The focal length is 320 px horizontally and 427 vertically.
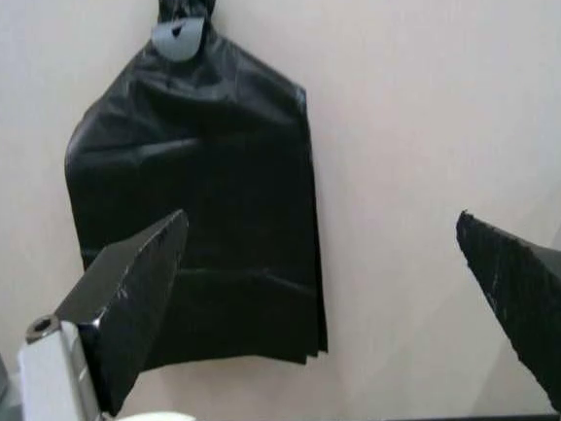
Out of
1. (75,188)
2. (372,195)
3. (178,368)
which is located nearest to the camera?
(75,188)

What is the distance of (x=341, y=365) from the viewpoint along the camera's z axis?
55.1 centimetres

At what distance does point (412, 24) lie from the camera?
42.3 centimetres

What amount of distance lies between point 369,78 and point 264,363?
396 millimetres

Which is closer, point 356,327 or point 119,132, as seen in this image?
point 119,132

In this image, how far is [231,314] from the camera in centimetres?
44.2

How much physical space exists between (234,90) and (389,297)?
1.128 feet

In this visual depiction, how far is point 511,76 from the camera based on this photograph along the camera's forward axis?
1.399ft

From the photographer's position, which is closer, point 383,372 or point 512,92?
point 512,92

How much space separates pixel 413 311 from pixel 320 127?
0.277 meters

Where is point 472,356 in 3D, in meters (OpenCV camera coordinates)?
(0.328, 0.187, 0.529)

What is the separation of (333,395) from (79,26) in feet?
1.969

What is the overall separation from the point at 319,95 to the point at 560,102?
1.104ft

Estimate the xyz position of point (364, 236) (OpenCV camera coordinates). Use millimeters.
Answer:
(131, 31, 495)

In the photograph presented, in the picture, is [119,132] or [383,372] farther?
[383,372]

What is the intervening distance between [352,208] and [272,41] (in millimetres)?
217

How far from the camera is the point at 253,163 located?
39.6 cm

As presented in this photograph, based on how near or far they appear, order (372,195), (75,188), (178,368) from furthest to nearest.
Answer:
(178,368), (372,195), (75,188)

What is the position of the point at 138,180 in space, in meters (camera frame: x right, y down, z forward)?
(-0.180, -0.029, 0.402)

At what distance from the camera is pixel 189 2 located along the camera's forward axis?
393 millimetres

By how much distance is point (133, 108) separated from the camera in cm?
39.5

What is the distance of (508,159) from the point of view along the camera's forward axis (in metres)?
0.452

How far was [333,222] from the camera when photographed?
49.3 centimetres
